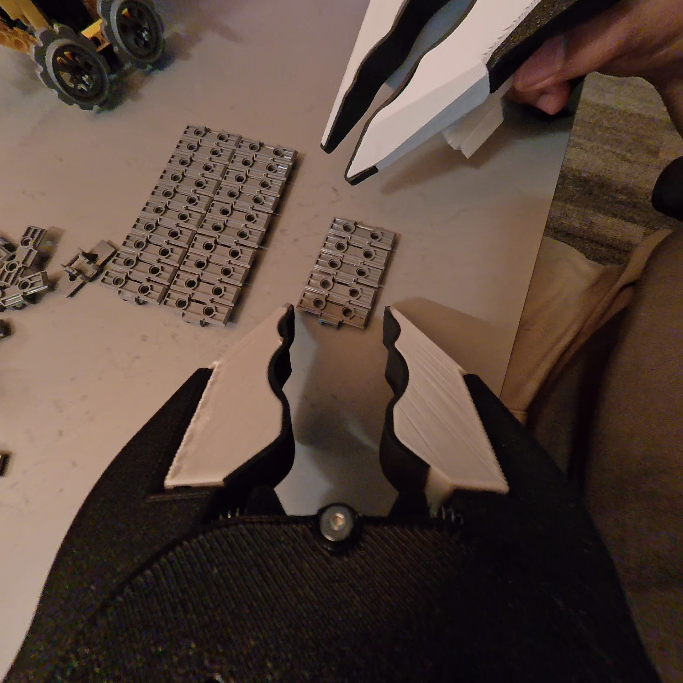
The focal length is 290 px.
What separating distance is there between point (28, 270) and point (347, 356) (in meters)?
0.193

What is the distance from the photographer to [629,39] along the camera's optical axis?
0.119 meters

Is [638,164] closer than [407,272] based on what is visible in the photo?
No

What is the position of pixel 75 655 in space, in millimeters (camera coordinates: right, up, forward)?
(-36, -42, 39)

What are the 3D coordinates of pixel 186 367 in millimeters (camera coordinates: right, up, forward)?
(-83, -14, 154)

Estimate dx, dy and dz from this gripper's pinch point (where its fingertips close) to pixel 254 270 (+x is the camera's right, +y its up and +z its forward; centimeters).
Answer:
(-5.1, 2.7, 1.5)

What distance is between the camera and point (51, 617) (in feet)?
0.143

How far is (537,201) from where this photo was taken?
0.568 feet

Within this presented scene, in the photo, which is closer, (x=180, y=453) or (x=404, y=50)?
(x=180, y=453)

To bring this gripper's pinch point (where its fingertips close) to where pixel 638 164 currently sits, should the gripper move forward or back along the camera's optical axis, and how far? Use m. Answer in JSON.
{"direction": "forward", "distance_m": 0.895}

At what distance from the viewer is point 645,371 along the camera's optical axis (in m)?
0.144

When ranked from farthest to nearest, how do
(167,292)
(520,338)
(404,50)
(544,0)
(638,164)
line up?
(638,164), (520,338), (167,292), (404,50), (544,0)

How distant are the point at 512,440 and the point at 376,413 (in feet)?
0.257

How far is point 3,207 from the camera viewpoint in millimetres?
183

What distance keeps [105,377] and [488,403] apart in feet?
0.601

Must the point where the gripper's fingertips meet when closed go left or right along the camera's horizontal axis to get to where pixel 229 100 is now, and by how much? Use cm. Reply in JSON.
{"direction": "left", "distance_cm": 7.8}

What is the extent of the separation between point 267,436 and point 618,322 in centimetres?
24.5

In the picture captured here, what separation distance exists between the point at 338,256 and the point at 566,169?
1351mm

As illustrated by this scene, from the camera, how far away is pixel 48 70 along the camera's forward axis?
0.556 feet

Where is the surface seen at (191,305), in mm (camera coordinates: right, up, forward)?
(-82, 20, 156)

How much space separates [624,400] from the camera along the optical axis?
14.5cm

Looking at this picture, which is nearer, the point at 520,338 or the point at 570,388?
the point at 570,388

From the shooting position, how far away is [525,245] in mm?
166

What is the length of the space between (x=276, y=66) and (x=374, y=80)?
123mm

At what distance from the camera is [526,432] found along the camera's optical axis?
0.074 meters

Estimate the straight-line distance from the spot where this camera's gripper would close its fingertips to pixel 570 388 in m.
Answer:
0.165

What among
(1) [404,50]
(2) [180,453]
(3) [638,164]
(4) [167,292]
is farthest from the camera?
(3) [638,164]
